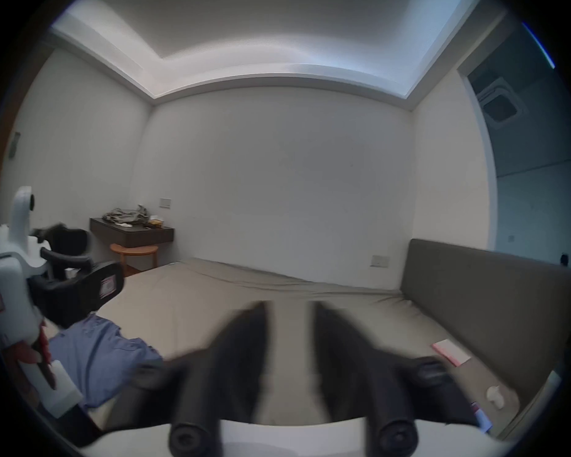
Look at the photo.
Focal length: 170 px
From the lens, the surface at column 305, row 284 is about 1339 mm away.
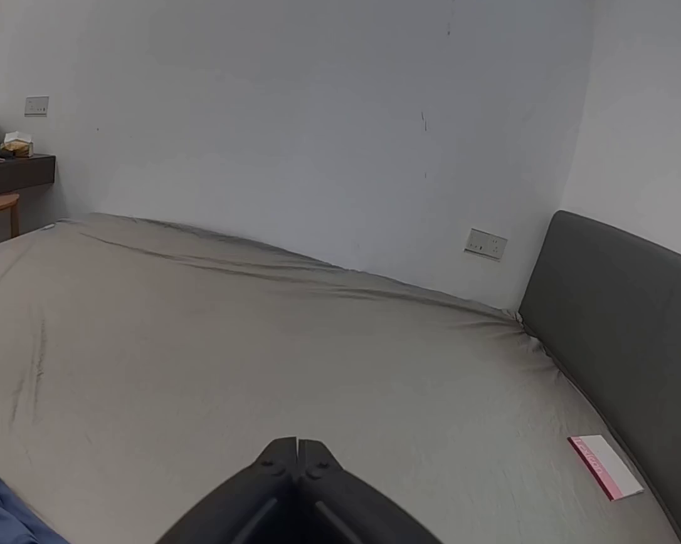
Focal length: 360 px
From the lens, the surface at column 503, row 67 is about 1228 mm away.
